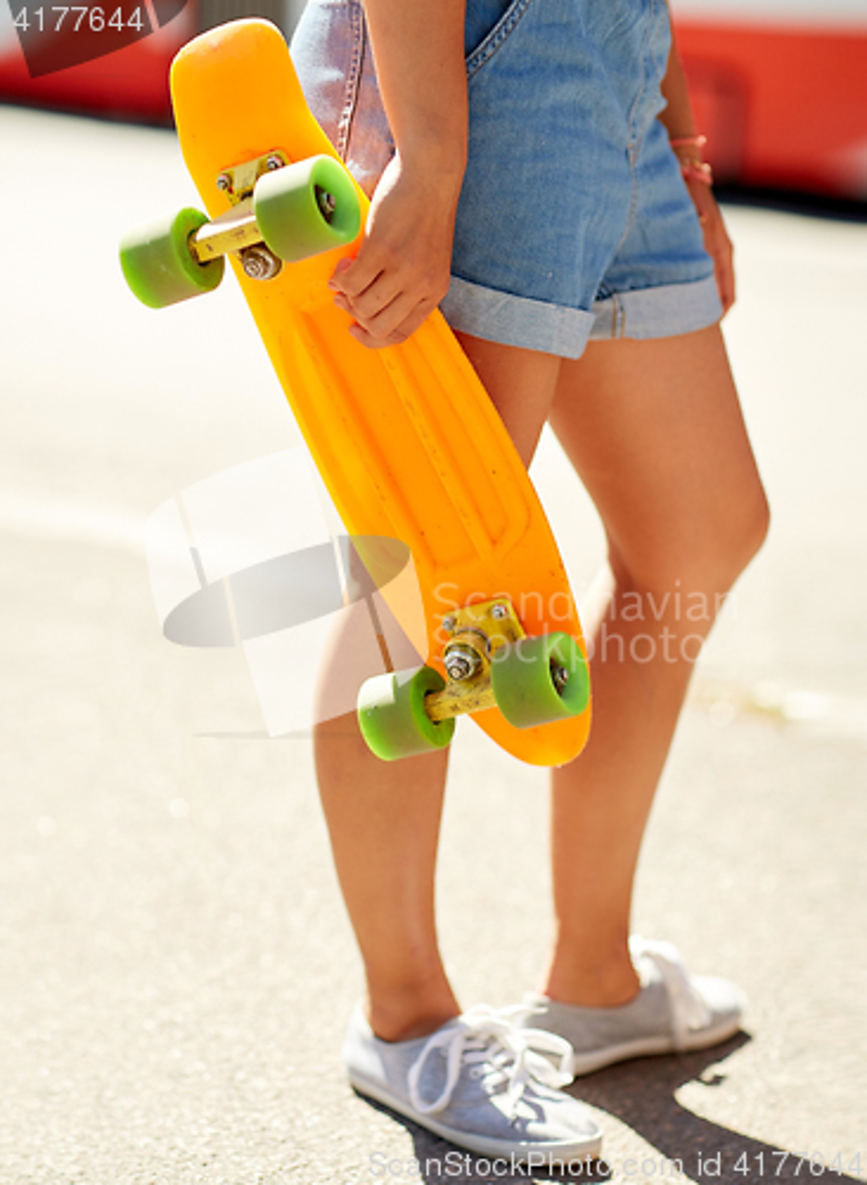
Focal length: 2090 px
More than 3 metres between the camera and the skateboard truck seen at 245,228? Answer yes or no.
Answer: no
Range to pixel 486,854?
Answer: 2.03 metres
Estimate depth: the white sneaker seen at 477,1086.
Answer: 1.56 metres
